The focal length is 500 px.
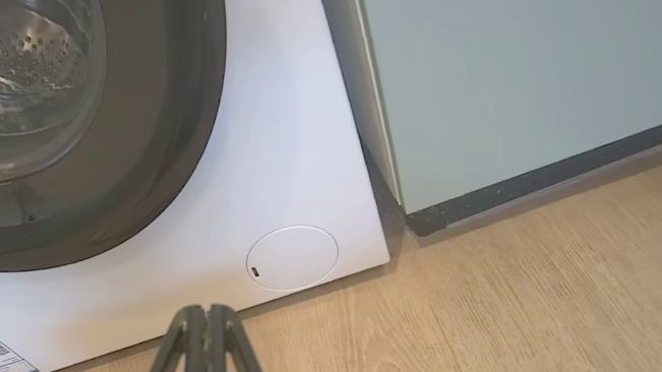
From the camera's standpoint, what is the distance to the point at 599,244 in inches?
25.41

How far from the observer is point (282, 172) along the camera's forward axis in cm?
53.0

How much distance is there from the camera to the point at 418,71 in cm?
52.3

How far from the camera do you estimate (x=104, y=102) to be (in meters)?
0.419

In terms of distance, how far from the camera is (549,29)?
1.757ft

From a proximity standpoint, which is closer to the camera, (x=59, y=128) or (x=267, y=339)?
(x=59, y=128)

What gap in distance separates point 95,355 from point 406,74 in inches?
21.20

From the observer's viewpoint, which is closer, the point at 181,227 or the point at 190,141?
the point at 190,141

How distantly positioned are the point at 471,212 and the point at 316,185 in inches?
8.85

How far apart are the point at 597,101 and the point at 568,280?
191 mm

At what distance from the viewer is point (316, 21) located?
0.452 m

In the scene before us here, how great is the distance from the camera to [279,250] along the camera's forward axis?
59.6 cm

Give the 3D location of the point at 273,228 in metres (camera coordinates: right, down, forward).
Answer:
(-0.066, 0.048, 0.574)

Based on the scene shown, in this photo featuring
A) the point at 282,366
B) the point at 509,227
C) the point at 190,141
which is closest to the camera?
the point at 190,141

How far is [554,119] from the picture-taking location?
1.973 feet

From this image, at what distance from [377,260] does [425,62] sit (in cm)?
24.7

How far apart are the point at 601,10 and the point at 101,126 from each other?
470mm

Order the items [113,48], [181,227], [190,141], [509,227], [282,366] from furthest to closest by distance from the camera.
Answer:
[509,227] → [282,366] → [181,227] → [190,141] → [113,48]

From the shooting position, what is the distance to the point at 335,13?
1.541ft

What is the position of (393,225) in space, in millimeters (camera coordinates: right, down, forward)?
(81, 55, 734)

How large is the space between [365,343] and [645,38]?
0.413 metres

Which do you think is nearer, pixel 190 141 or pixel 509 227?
pixel 190 141

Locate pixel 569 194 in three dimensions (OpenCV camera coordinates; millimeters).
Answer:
(288, 14, 712)
